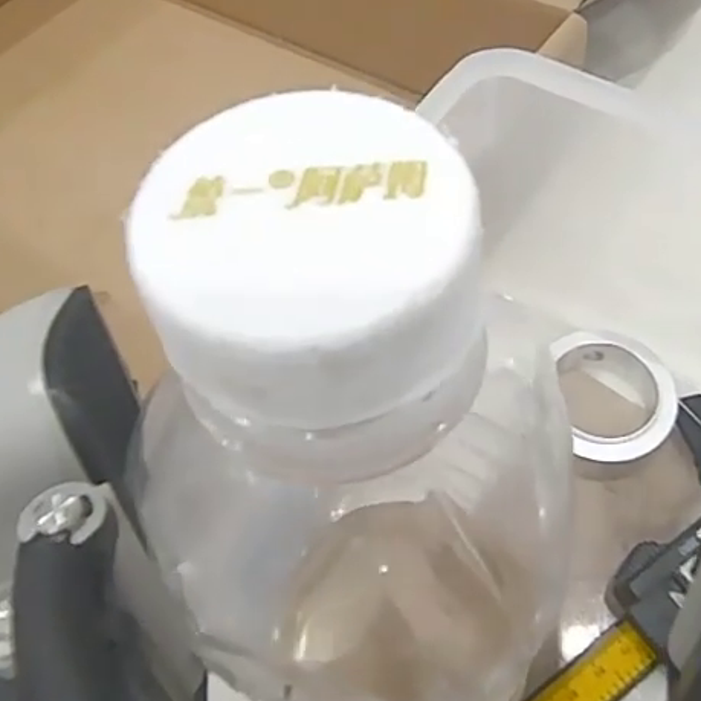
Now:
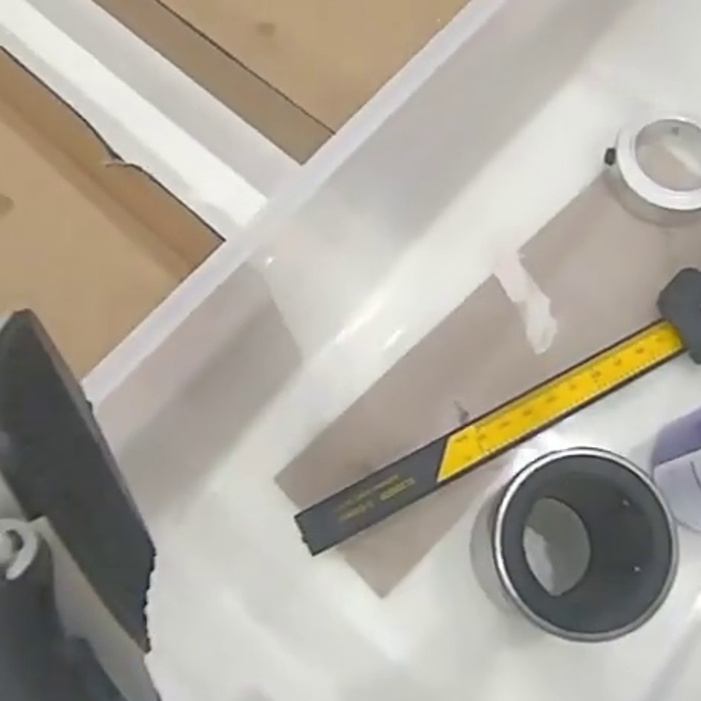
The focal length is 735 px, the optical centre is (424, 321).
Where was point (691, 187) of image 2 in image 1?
[630, 429]
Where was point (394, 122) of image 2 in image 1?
hidden
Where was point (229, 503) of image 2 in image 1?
out of view
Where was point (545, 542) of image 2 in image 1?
out of view
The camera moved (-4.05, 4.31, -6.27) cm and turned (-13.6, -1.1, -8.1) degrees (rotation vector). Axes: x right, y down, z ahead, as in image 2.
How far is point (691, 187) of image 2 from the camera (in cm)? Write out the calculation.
Same point in image 1: (630, 429)
Lens distortion: small
Corrected for the turn = (630, 429) rotated by (13.6, 1.1, 8.1) degrees = (638, 283)
Shift in y = 283 - 187 = 96 px
Pixels from centre = 283 - 321 = -38 px
Depth = (focal length × move down - pixels from centre × move ahead) / shift = (735 × 4.31 - (-38) × (-6.27)) / 96 = (3167.85 - 238.26) / 96 = 2929.59 / 96 = 30.5 cm
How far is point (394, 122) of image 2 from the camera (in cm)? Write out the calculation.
Same point in image 1: hidden, so can't triangulate
Depth by eye ≈ 21.9 cm
